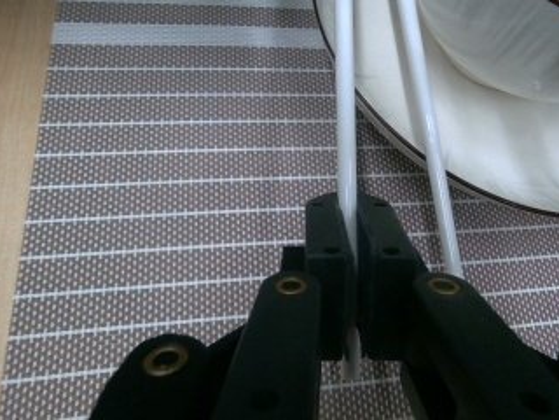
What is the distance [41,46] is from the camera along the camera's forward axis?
16.0 cm

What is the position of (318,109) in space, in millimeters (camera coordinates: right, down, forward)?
(17, -43, 161)

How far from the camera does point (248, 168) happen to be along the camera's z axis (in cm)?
15.0

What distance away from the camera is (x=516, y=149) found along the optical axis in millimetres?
153

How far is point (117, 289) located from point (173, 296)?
19 millimetres

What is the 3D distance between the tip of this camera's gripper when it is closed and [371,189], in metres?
0.046

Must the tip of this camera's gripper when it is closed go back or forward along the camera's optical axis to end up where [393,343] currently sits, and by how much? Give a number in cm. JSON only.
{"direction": "back", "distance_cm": 3.5}

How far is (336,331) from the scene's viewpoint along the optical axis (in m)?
0.076

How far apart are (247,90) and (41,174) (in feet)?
0.275

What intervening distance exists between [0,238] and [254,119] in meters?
0.099

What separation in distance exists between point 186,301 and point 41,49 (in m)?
0.119

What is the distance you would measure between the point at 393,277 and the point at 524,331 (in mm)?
102

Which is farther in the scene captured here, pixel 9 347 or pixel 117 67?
pixel 117 67

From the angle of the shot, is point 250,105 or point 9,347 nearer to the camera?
point 9,347

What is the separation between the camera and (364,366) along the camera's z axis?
0.126m

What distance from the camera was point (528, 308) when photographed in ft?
0.459

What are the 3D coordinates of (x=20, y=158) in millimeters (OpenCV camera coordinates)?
(-94, -19, 145)

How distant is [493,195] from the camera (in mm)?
118

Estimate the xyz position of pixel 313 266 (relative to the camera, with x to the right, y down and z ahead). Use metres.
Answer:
(0.007, 0.011, 0.075)

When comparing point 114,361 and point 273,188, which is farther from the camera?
point 273,188

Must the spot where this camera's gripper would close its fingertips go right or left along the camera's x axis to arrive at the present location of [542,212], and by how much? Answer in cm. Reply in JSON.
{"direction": "right", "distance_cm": 6.9}

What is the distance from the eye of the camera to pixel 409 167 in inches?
6.11

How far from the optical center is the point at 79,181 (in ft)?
0.471

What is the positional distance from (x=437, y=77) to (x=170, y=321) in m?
0.146

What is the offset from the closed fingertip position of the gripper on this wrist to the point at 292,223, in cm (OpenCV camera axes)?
(-1.2, -0.1, 3.3)
